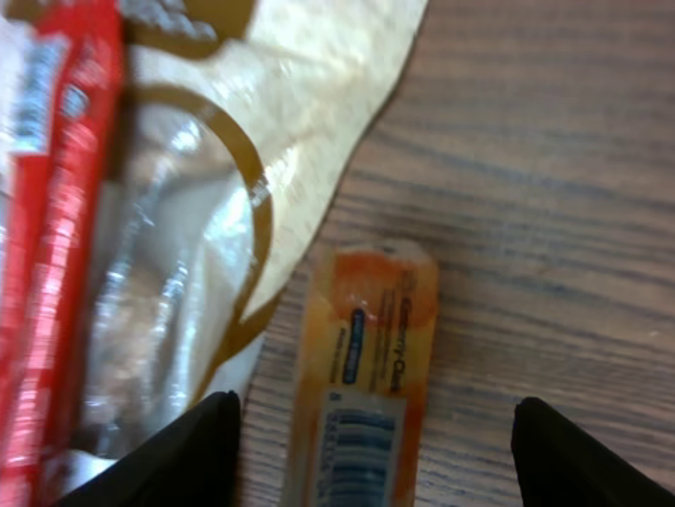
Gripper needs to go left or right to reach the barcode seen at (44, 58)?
The answer is left.
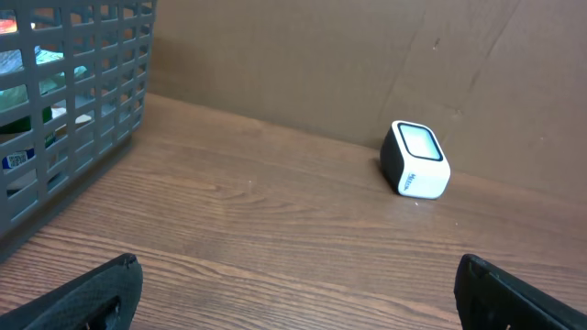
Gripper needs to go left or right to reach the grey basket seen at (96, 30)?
The answer is left.
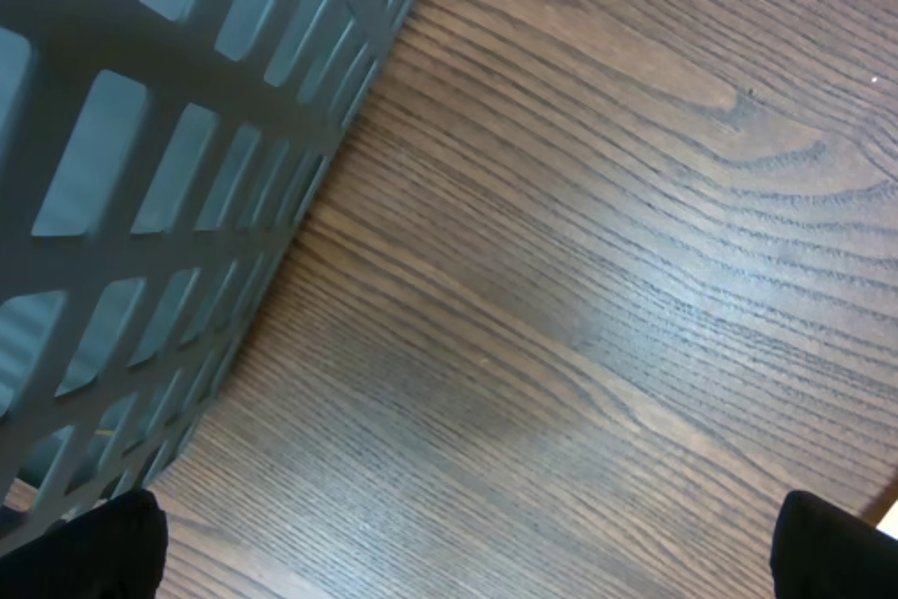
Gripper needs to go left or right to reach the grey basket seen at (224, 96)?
The answer is left.
